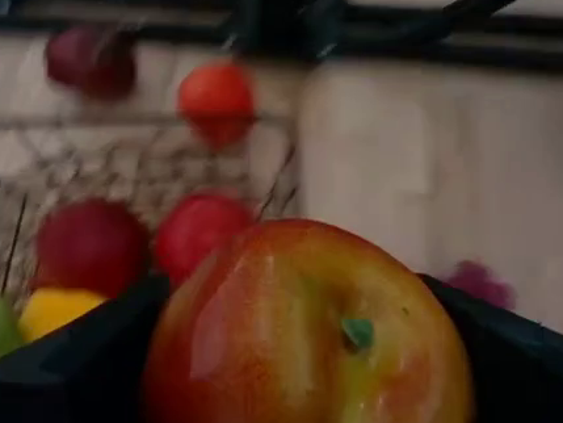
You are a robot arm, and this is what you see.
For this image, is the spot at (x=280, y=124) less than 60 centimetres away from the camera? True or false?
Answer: True
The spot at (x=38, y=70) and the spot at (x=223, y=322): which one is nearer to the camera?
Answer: I'd say the spot at (x=223, y=322).
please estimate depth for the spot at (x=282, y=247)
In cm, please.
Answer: The spot at (x=282, y=247) sits about 7.9 centimetres away.
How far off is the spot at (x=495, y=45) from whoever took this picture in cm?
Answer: I'd say 49.1 centimetres.
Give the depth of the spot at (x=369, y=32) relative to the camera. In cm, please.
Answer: Estimated at 48.7 centimetres.
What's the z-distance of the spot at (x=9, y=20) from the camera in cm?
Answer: Looks like 49.8 centimetres.
